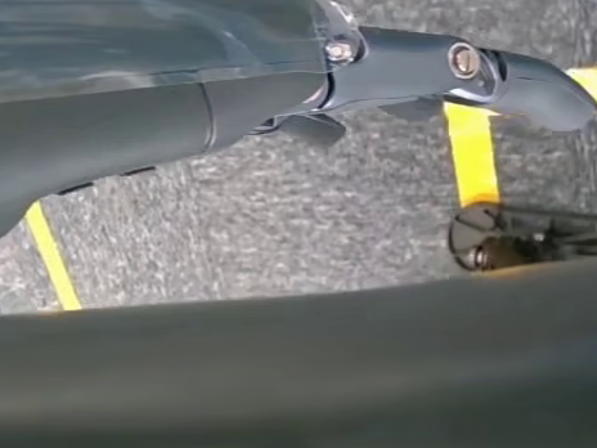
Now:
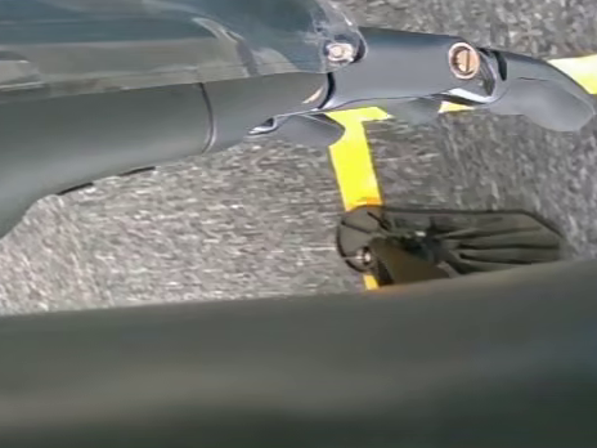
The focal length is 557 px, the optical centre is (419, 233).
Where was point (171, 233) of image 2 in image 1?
[283, 216]
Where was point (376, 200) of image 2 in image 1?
[494, 197]
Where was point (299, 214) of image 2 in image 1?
[412, 206]
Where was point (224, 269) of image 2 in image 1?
[331, 256]
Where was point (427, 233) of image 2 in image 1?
[546, 236]
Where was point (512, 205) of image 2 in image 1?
out of view
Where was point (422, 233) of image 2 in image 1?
[540, 236]
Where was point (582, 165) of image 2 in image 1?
out of view
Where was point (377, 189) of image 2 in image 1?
[496, 187]
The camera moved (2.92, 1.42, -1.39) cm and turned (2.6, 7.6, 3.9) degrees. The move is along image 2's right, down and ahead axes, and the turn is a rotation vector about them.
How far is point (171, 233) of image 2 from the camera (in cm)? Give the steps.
Match in image 1: (283, 216)
Lens distortion: small
Without the rotation = (283, 216) rotated by (-2.6, -7.6, -3.9) degrees = (202, 253)
Parallax in x = 202 - 171 = 31 px
Pixels from centre = 202 - 419 = -217 px
Depth = (focal length * move right - pixels from centre * move ahead) / parallax = (557 * 2.92 - (-217) * (-1.39)) / 31 = (1626.44 - 301.63) / 31 = 1324.81 / 31 = 42.7 cm
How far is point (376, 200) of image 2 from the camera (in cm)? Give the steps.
Match in image 1: (494, 197)
Lens distortion: small
Without the rotation = (494, 197) rotated by (-2.6, -7.6, -3.9) degrees = (418, 220)
Parallax in x = 418 - 376 = 42 px
Pixels from centre = 418 - 419 = -1 px
Depth = (focal length * move right - pixels from centre * move ahead) / parallax = (557 * 2.92 - (-1) * (-1.39)) / 42 = (1626.44 - 1.39) / 42 = 1625.05 / 42 = 38.7 cm
